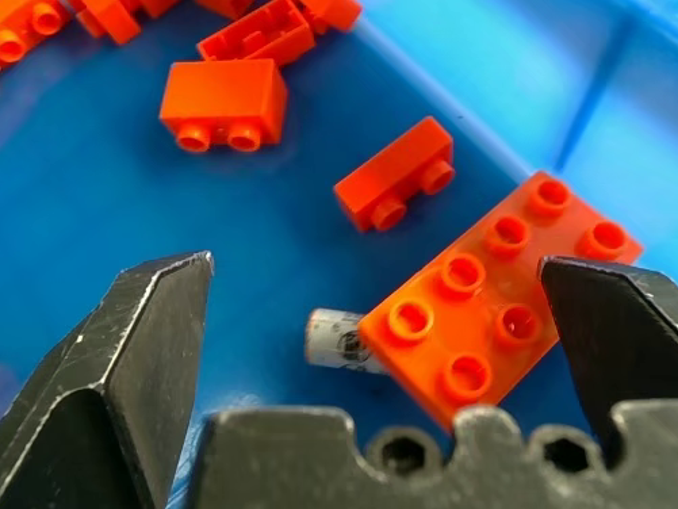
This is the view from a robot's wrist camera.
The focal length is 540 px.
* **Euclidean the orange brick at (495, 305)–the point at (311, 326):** 4.1 cm
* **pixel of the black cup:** no black cup in this image
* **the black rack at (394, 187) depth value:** not in view
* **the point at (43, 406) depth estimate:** 5.6 cm
